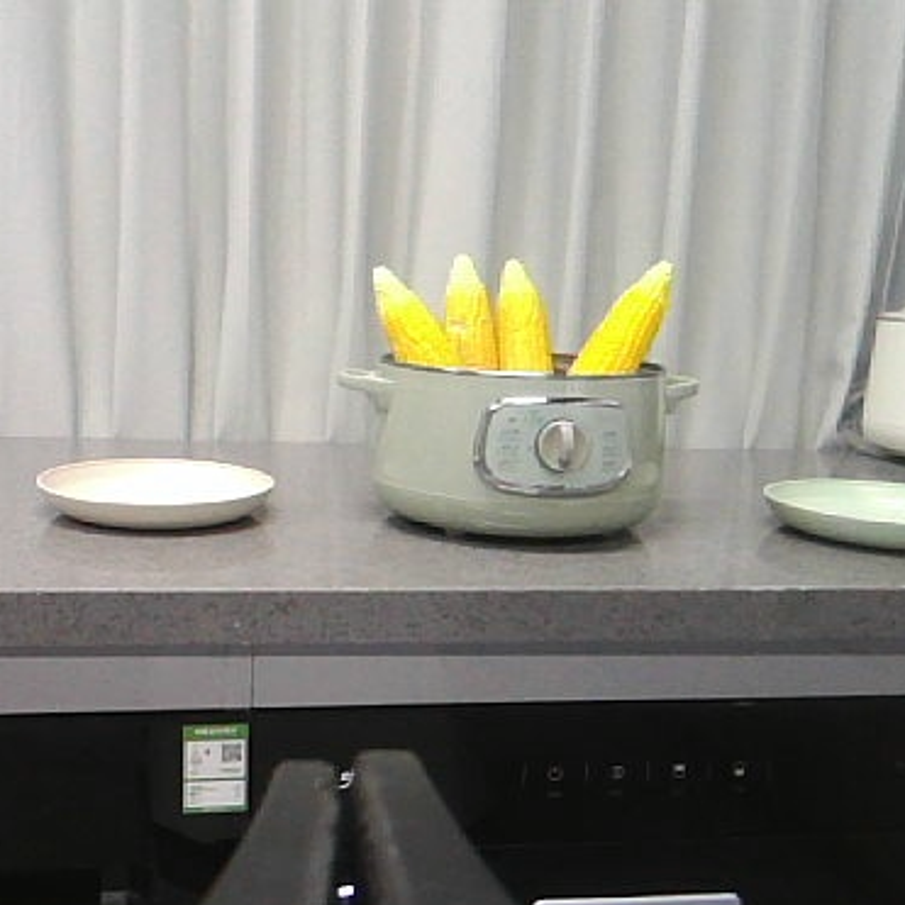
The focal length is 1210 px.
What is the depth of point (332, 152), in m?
1.367
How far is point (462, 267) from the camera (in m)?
1.089
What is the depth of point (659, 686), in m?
0.876
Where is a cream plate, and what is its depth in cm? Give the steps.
Pixel: (150, 506)
Opposite edges: (42, 493), (267, 493)
Apparent size = 267 − 42 = 225 px
True size ≈ 17.7 cm
Distance = focal length × true size / apparent size = 1210 × 17.7 / 225 = 95.2 cm
